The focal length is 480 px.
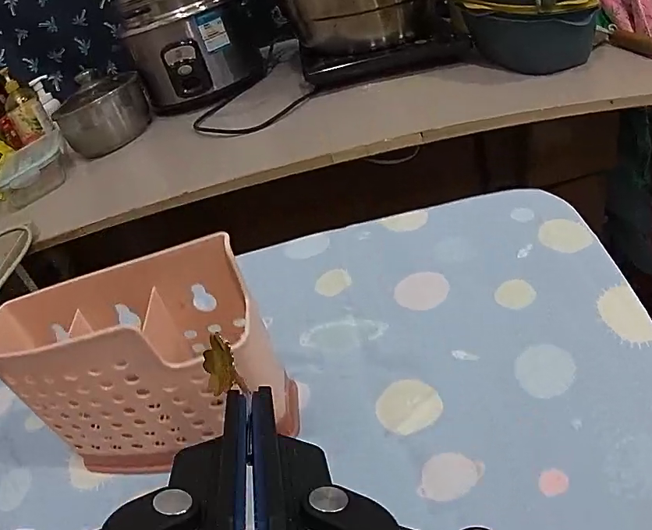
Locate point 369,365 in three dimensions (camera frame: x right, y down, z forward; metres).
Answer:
(0.034, 0.075, 0.360)

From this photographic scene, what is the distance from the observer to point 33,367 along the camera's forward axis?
0.828 feet

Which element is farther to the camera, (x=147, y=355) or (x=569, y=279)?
(x=569, y=279)

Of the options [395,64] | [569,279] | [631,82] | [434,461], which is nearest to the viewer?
[434,461]

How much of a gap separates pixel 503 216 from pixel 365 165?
28.6 centimetres

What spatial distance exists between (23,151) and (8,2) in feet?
1.534

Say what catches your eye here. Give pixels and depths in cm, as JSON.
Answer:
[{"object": "pink perforated utensil holder", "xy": [130, 387], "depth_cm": 26.8}, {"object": "light blue spotted cloth", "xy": [520, 387], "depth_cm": 30.9}, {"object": "rice cooker", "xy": [189, 37], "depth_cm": 75.0}]

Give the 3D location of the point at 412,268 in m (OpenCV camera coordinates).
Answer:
(0.078, 0.003, 0.431)

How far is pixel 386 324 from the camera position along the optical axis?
38.8 cm

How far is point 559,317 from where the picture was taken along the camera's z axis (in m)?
0.345

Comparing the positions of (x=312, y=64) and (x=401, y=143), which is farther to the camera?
(x=312, y=64)

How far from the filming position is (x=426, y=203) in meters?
0.760

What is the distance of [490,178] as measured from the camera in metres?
0.758

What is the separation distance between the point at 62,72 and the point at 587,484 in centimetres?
132.0

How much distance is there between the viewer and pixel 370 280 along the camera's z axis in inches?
17.08

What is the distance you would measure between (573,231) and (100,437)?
439mm

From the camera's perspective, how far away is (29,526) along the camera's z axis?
0.299m

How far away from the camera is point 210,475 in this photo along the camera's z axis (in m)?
0.084
